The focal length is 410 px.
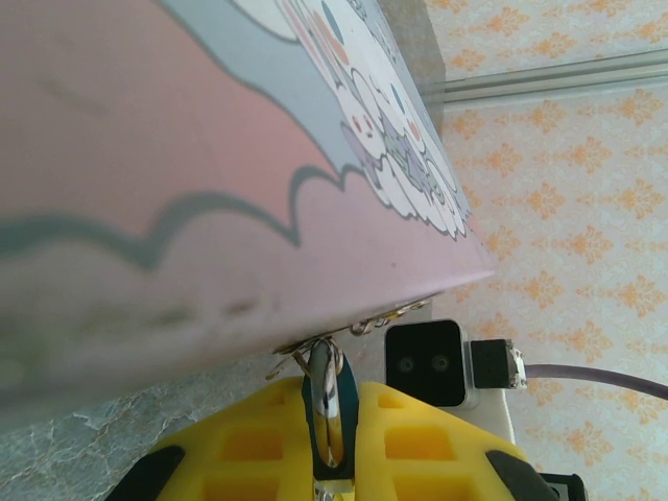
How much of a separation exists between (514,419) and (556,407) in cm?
6.2

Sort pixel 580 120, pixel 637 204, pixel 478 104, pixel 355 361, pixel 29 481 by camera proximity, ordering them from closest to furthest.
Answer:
pixel 29 481, pixel 355 361, pixel 637 204, pixel 580 120, pixel 478 104

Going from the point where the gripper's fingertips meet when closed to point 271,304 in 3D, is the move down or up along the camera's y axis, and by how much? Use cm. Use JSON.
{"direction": "up", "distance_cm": 2.8}

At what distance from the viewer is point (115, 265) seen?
0.116 feet

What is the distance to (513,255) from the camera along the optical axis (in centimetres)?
65.6

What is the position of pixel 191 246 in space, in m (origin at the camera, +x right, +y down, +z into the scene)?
(-0.014, 0.000, 0.042)

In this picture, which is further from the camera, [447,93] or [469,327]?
[447,93]

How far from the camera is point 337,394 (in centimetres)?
7.5

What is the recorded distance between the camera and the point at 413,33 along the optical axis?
0.50m

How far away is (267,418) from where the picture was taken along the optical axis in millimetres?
74

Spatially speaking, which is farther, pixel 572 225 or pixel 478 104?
pixel 478 104

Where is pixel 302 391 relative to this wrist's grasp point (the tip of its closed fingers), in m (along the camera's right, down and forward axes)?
(-0.007, -0.006, -0.009)

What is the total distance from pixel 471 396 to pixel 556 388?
504 mm

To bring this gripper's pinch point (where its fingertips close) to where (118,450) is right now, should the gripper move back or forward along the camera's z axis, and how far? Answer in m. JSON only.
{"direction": "forward", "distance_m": 0.054}

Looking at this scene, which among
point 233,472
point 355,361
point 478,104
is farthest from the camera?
point 478,104

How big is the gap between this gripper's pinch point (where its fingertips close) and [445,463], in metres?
0.04

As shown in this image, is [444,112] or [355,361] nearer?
[355,361]

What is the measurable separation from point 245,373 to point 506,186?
599 millimetres

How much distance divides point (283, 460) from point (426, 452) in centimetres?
2.7

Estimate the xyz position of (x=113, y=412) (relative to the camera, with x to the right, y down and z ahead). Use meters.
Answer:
(-0.077, 0.058, 0.145)

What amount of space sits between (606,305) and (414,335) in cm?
52.6

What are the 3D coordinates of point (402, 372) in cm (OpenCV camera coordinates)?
(3.7, 6.1, 20.6)

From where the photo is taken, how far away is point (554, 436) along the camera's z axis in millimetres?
589

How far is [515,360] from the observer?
203 mm

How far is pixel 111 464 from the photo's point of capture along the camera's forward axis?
14.5cm

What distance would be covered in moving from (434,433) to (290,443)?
0.98 inches

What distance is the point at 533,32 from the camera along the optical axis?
23.06 inches
